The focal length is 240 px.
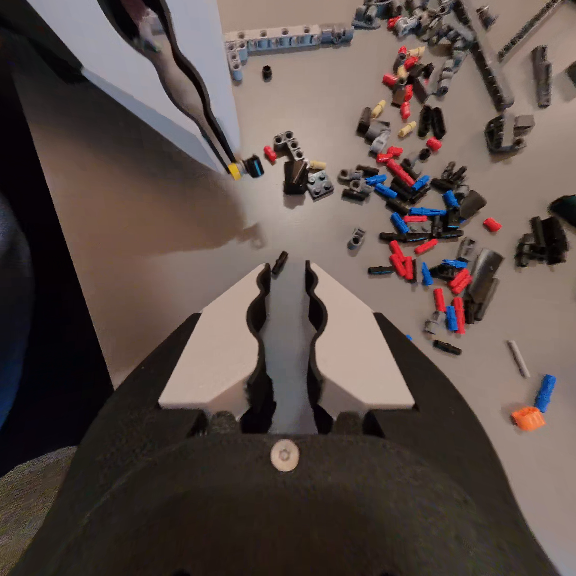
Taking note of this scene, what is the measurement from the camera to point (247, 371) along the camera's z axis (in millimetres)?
71

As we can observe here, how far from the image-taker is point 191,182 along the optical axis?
167mm

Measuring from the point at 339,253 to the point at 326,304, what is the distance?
0.074 metres

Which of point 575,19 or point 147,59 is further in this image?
point 575,19

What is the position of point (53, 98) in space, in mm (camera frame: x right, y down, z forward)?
(-166, -134, 171)

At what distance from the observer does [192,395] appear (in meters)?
0.064

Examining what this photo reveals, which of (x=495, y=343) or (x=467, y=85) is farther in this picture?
(x=467, y=85)

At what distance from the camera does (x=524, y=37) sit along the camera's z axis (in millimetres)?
190

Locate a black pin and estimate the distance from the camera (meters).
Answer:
[279, 262], 0.156 meters

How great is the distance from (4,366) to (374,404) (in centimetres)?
30.4

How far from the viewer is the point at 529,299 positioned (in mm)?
164

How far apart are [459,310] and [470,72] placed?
187 mm

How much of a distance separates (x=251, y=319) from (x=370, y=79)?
0.207m

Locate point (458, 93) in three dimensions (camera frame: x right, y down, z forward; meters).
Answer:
(0.130, -0.148, 0.184)

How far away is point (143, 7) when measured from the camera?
0.141 meters

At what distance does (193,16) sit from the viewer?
96 millimetres

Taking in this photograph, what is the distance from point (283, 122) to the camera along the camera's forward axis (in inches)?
6.93

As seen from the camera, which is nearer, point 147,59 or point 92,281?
point 147,59
